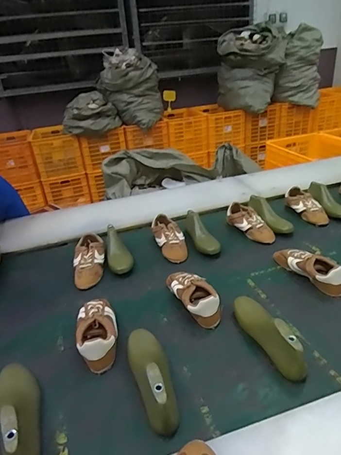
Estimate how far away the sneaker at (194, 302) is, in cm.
88.8
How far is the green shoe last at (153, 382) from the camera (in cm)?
67.8
